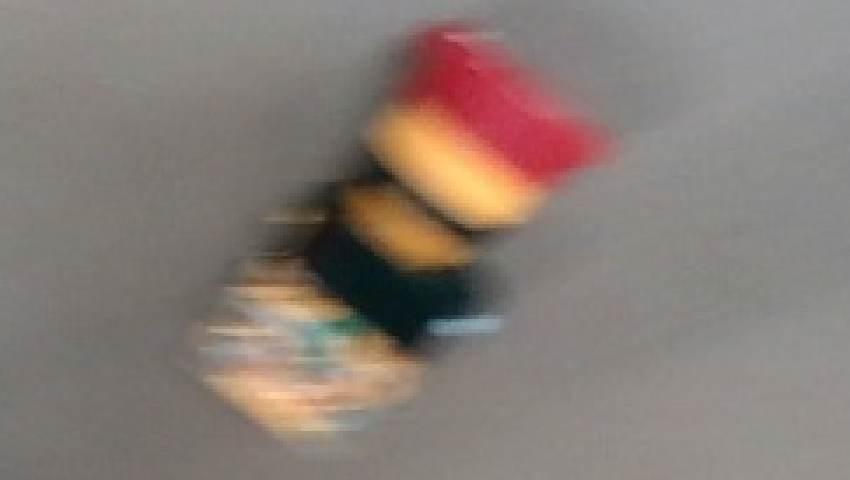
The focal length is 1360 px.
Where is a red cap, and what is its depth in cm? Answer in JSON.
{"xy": [459, 75], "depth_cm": 23.1}
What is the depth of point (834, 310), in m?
0.270
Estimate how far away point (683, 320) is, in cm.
27.3
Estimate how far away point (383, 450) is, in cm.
28.5
